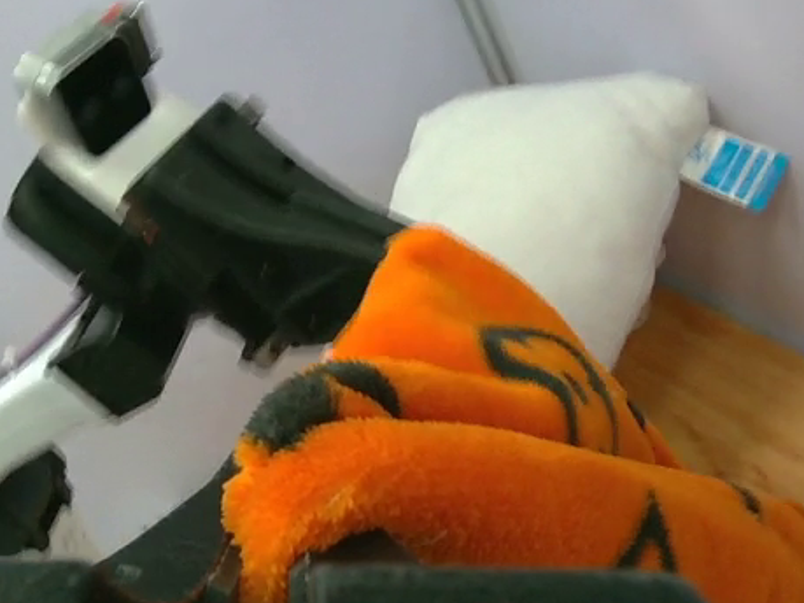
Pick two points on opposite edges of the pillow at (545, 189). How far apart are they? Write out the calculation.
Real span ≈ 27.9 cm
Edge pixels: (411, 144), (665, 230)
Span in pixels = sqrt((665 - 411)^2 + (230 - 144)^2) = 268 px
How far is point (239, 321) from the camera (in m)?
0.294
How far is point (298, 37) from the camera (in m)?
0.810
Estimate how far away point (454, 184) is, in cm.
66.6
